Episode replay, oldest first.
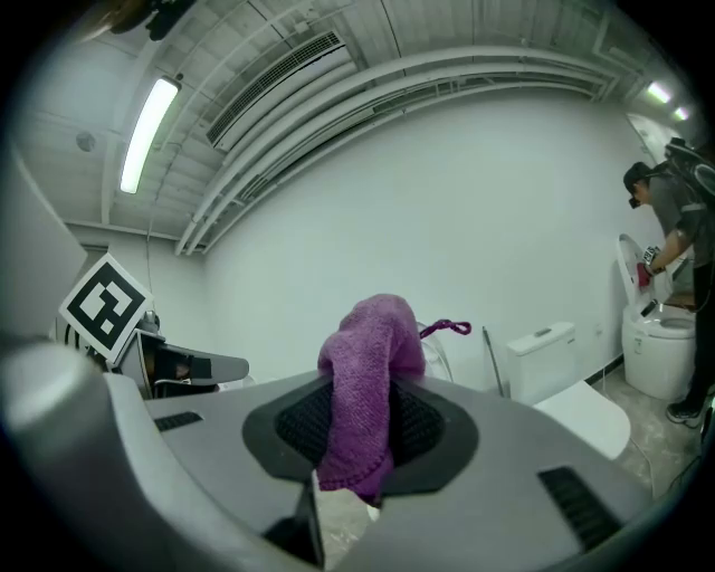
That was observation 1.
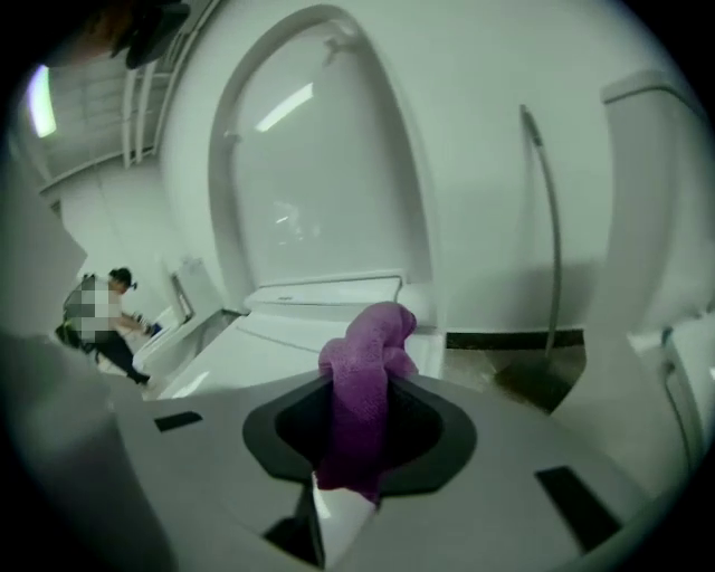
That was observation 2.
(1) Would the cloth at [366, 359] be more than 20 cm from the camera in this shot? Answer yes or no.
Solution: no
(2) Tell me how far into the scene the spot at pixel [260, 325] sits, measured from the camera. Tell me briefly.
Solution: I'd estimate 26.5 cm.
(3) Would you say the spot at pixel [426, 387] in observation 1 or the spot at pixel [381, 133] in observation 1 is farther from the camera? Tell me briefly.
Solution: The spot at pixel [381, 133] in observation 1, by depth.
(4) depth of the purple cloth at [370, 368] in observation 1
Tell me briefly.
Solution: Depth: 8.7 cm.
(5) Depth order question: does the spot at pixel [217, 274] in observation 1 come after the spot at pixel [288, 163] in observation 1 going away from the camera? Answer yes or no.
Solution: yes
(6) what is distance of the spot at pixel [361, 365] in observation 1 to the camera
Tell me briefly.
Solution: 8.7 cm.
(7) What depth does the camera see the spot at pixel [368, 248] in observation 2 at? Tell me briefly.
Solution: About 19.8 cm from the camera.
